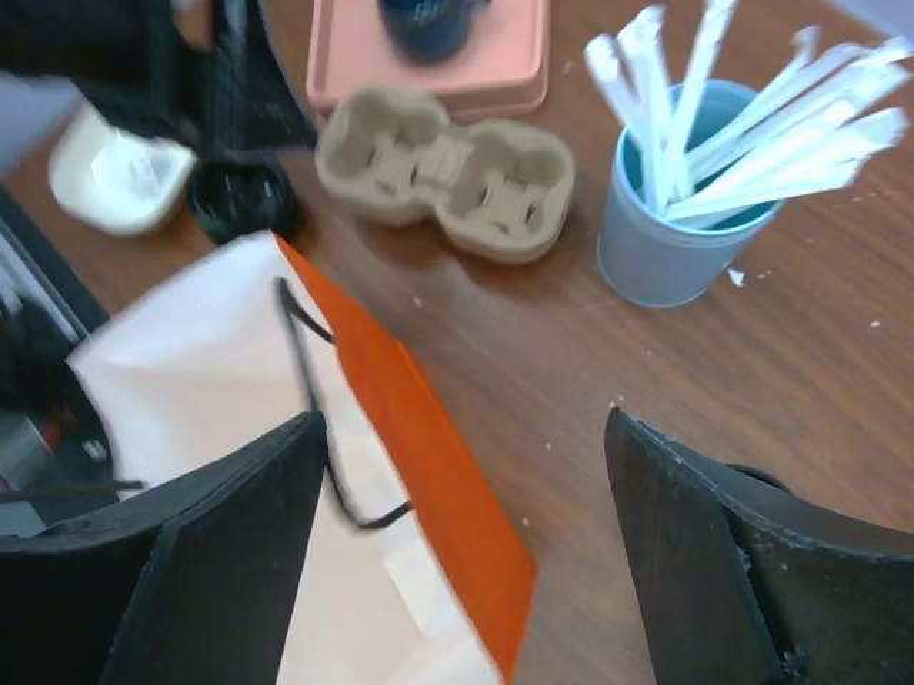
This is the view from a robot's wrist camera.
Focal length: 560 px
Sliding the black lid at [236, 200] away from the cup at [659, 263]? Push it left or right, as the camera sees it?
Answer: left
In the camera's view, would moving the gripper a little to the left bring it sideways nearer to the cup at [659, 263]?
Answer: no
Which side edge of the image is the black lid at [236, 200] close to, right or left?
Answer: left
